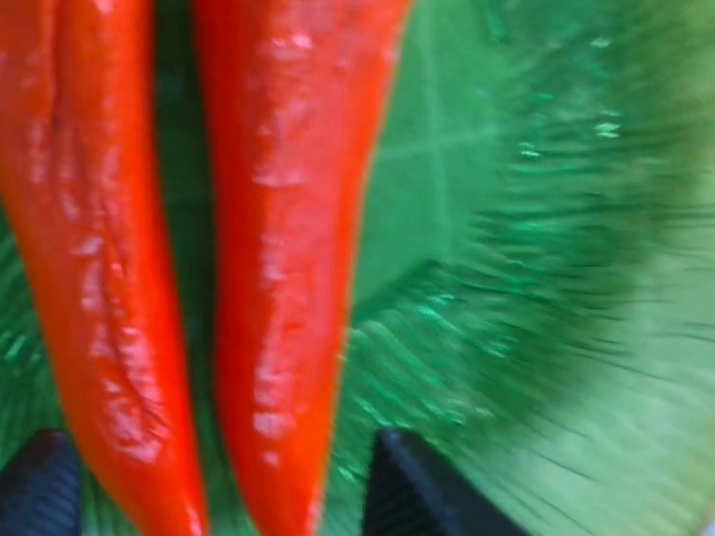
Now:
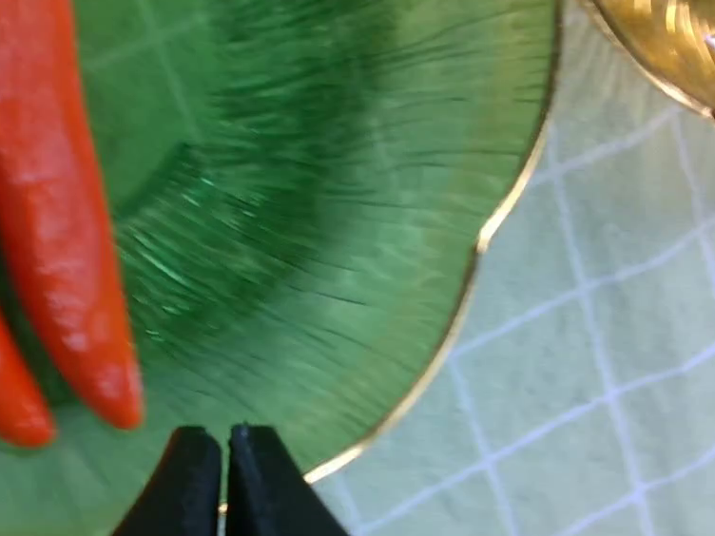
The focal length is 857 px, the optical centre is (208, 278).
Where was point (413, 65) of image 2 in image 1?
[707, 226]
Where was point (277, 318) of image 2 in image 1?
[480, 470]
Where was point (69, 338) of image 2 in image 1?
[264, 453]
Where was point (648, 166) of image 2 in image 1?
out of view
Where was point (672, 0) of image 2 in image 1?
out of view
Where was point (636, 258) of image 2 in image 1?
out of view
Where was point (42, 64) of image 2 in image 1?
[331, 149]
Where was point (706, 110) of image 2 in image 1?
out of view
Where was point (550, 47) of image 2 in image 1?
out of view
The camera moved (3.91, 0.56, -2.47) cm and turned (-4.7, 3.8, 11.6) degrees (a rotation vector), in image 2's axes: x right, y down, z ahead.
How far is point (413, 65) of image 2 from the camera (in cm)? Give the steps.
Match in image 1: (707, 226)
Lens distortion: small
Without the rotation = (707, 226) rotated by (4.7, -3.8, -11.6) degrees = (613, 67)
Parallax in x = 613 - 413 = 200 px
Pixels from centre = 613 - 208 = 405 px
Depth = (focal length * move right - pixels from centre * move ahead) / parallax = (857 * 3.91 - 405 * (-2.47)) / 200 = (3350.87 - (-1000.35)) / 200 = 4351.22 / 200 = 21.8 cm
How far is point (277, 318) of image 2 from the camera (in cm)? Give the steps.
Match in image 1: (480, 470)
Lens distortion: small
Without the rotation = (480, 470) rotated by (4.7, -3.8, -11.6) degrees = (441, 344)
Parallax in x = 441 - 277 = 164 px
Pixels from centre = 441 - 208 = 233 px
Depth = (focal length * move right - pixels from centre * move ahead) / parallax = (857 * 3.91 - 233 * (-2.47)) / 164 = (3350.87 - (-575.51)) / 164 = 3926.38 / 164 = 23.9 cm
